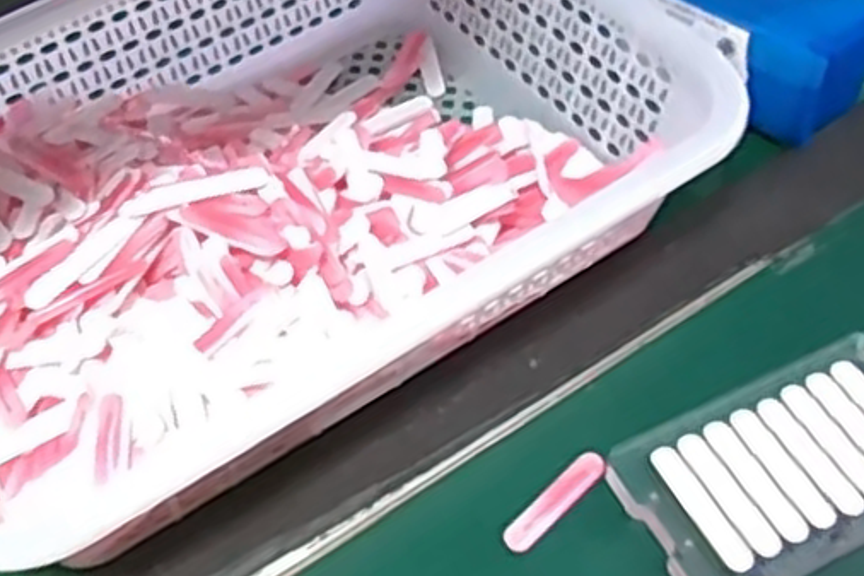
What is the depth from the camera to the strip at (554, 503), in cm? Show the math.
Opposite edges: (507, 549), (601, 456)
Actual size parallel to the image plane ~ 5.0 cm
Size in pixels = sqrt((601 - 507)**2 + (549 - 456)**2) = 132 px
Focal length ~ 1090 px
Distance = focal length * actual size / size in pixels = 1090 * 5.0 / 132 = 41.3 cm
